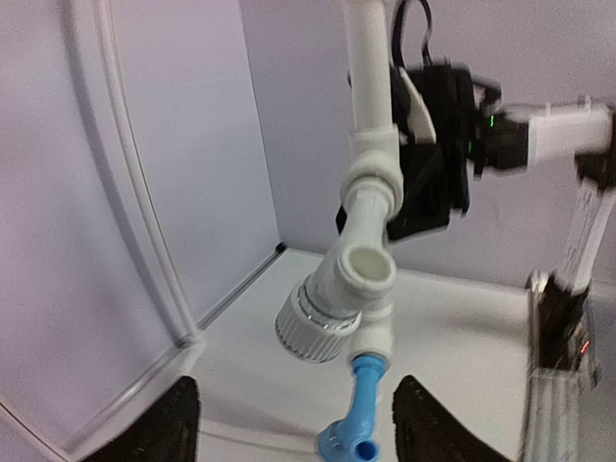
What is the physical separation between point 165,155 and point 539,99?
2.554 feet

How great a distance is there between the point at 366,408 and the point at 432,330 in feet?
1.631

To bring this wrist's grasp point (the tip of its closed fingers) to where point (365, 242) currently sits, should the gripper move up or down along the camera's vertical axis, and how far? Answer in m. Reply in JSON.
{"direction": "up", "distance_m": 0.045}

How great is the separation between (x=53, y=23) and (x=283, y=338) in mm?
609

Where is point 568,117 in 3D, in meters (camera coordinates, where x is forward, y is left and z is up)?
(0.294, -0.330, 0.132)

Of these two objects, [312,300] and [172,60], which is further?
[172,60]

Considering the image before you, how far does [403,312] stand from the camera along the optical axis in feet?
2.288

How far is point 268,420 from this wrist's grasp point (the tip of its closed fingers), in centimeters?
51.0

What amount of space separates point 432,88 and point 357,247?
0.780 ft

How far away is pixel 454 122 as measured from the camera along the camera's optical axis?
286mm

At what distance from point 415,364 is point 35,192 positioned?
29.45 inches

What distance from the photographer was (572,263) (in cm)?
42.2

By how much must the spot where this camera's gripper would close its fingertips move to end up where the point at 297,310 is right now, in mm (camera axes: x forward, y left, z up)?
(48, 1, 14)

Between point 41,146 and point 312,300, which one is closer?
point 312,300

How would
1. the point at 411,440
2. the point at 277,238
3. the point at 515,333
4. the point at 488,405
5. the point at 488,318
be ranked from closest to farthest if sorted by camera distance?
the point at 411,440, the point at 488,405, the point at 515,333, the point at 488,318, the point at 277,238

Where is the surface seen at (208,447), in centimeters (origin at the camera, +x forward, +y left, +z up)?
(46.5, 15.9, -38.5)

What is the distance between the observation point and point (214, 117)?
0.738m

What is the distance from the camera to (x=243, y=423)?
50.7 cm

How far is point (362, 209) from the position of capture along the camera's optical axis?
0.155 metres

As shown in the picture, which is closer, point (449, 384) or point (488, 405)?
point (488, 405)

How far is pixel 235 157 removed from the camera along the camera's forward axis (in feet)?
2.700

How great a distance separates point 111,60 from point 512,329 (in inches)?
36.87

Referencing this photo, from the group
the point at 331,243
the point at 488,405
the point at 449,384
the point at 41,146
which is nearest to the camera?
the point at 41,146

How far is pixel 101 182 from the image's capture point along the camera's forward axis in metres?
0.520

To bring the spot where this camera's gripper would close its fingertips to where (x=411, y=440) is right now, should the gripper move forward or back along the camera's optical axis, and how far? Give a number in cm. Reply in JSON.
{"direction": "back", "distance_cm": 1.7}

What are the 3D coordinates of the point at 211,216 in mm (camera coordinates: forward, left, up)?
(778, 216, 22)

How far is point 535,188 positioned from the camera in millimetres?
591
